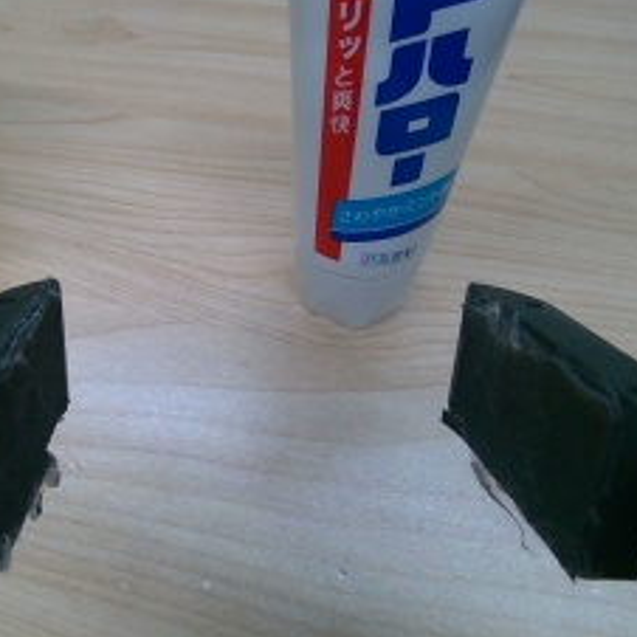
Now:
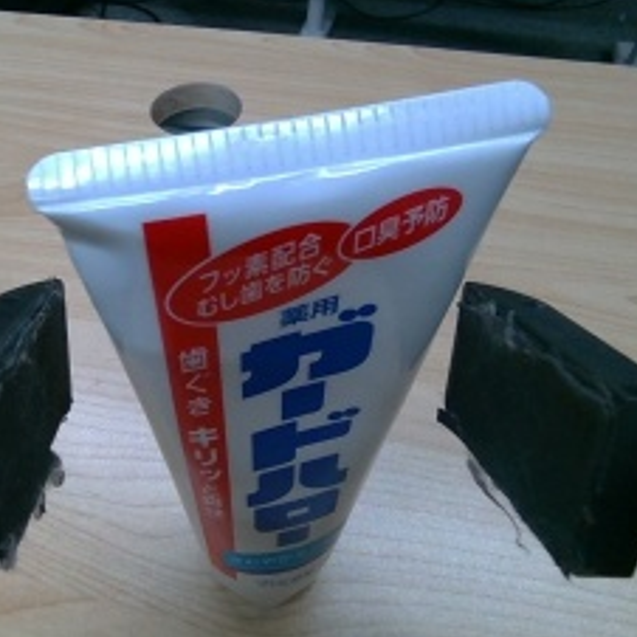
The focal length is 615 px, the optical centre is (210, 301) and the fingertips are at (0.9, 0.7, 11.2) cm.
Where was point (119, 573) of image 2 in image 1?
[212, 303]
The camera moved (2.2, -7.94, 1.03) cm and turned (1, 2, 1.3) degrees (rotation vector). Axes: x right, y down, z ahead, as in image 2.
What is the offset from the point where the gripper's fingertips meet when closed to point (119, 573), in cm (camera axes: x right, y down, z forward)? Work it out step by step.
Match in image 1: (212, 303)
Lens distortion: small
Corrected for the turn = (212, 303) rotated by (-1, -2, -1.3) degrees = (191, 314)
Disparity in y = 314 - 573 = -259 px
Pixels from centre = 314 - 301 = 13 px
Depth = (focal length * move down - pixels from centre * move ahead) / disparity = (615 * (-7.94) - 13 * 1.03) / (-259) = (-4883.1 - 13.39) / (-259) = -4896.49 / (-259) = 18.9 cm
Right of the camera = (x - centre x) * depth / focal length = (119 - 210) * 18.9 / 615 = -2.8 cm
Down from the camera = (y - centre y) * depth / focal length = (573 - 301) * 18.9 / 615 = 8.4 cm
From the fingertips = (right, down, depth) - fingertips = (-2.8, 8.4, 18.9) - (0.9, 0.7, 11.2) = (-3.7, 7.7, 7.7) cm
Is that point where the fingertips would close? no
